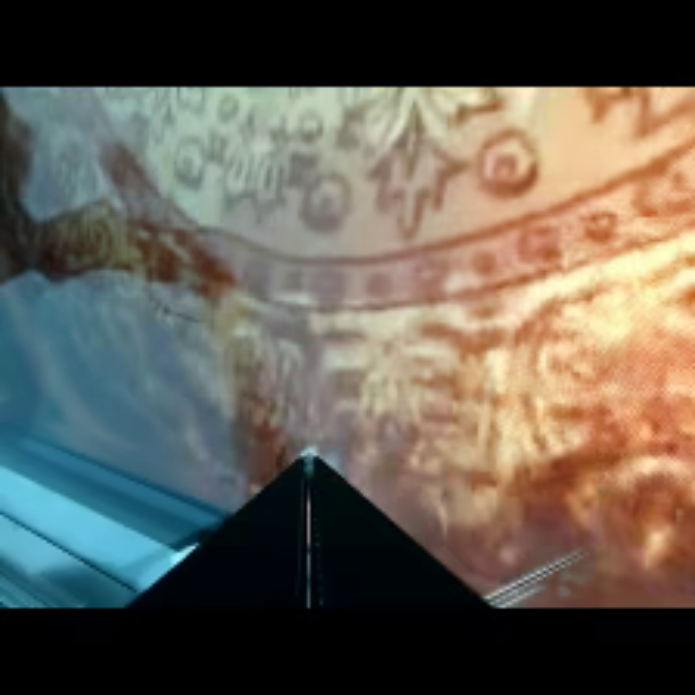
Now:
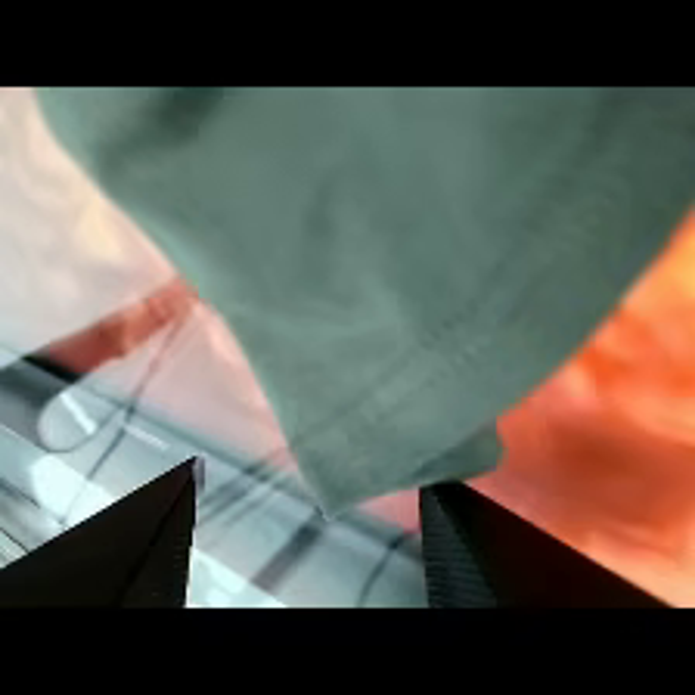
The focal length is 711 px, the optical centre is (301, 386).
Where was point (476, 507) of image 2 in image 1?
on the gripper
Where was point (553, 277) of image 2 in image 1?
out of view
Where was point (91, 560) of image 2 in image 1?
on the gripper
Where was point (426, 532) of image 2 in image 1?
on the gripper
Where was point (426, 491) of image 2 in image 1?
on the gripper
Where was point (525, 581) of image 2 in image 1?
on the gripper
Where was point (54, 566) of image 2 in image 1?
on the gripper
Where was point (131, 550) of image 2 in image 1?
on the gripper
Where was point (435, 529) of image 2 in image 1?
on the gripper
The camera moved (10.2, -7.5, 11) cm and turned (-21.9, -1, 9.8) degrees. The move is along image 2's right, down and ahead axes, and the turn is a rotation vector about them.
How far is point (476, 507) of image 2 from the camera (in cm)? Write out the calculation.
Match in image 1: it moves with the camera, so can't triangulate
Depth ≈ 16.4 cm
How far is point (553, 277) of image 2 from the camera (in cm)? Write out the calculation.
Match in image 1: out of view, so can't triangulate
Depth ≈ 15.5 cm
